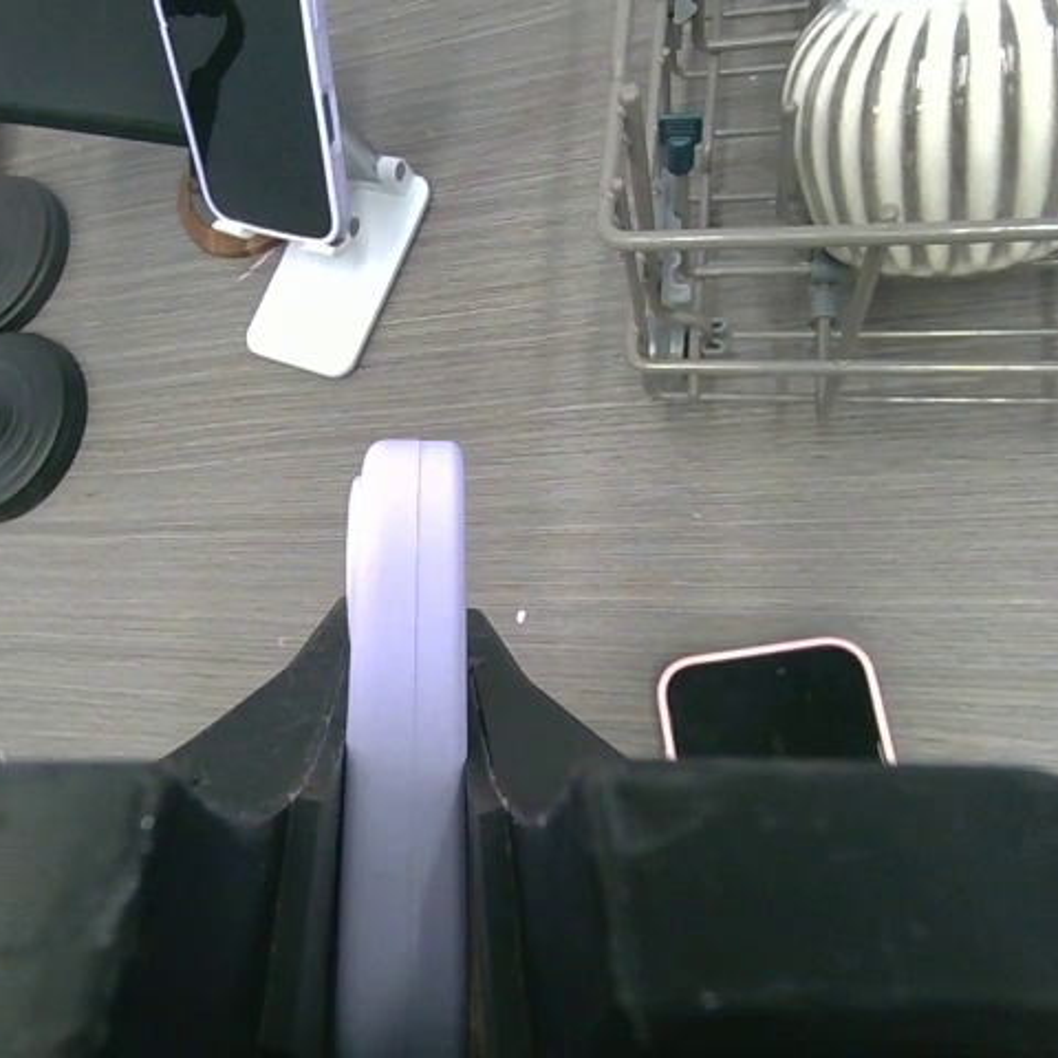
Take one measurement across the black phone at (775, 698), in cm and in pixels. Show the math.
Real size: about 7.5 cm
Edge pixels: (657, 696), (882, 701)
Size in the image = sqrt((882 - 657)^2 + (701 - 696)^2) = 225 px
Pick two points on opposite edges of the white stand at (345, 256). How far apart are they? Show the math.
Real size: about 10.8 cm
Edge pixels: (294, 364), (392, 157)
Size in the image = sqrt((392 - 294)^2 + (364 - 157)^2) = 229 px
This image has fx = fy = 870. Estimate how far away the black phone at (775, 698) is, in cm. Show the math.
Distance from the camera = focal length * real size / size in the image = 870 * 7.5 / 225 = 29.0 cm
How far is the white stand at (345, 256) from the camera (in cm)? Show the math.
Distance from the camera = focal length * real size / size in the image = 870 * 10.8 / 229 = 41.0 cm
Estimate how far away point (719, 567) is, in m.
0.335
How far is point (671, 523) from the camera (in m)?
0.345
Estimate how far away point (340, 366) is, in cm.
41.1
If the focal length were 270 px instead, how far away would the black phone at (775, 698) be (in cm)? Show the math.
Distance from the camera = focal length * real size / size in the image = 270 * 7.5 / 225 = 9.0 cm
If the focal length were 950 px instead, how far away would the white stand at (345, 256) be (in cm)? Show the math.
Distance from the camera = focal length * real size / size in the image = 950 * 10.8 / 229 = 44.8 cm
